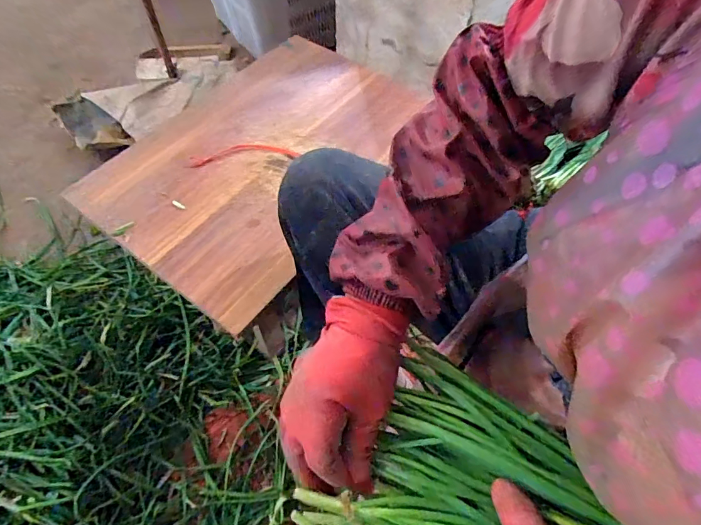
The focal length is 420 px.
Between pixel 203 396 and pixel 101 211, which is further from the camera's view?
pixel 203 396

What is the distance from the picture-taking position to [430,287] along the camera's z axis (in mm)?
312

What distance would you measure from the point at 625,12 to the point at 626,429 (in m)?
0.22

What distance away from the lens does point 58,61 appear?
1315mm

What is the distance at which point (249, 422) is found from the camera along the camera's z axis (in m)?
0.71

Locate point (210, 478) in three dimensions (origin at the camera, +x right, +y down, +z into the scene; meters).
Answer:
(-0.223, 0.342, 0.662)

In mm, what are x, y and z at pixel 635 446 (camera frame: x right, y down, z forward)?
(151, 98, 222)

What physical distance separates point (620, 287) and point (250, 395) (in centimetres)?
66.7

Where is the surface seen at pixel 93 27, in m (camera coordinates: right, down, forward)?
(-0.743, -0.677, 1.204)

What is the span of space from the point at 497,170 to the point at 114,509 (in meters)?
0.69

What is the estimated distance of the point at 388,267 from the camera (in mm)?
300

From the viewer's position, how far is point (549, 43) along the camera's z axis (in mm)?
259

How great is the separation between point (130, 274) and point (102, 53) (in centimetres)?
86.6

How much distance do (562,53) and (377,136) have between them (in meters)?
0.50

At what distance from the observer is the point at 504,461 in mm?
287

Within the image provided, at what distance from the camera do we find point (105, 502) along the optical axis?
60.6 centimetres

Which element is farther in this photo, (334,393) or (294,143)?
(294,143)

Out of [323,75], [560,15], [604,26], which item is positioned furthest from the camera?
[323,75]

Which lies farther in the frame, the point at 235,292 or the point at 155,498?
the point at 155,498

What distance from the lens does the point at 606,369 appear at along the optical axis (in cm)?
21.4

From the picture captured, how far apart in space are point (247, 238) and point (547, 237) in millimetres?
424

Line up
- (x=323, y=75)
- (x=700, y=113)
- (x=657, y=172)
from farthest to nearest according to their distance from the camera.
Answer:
(x=323, y=75) → (x=657, y=172) → (x=700, y=113)

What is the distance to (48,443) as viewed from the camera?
59.9cm
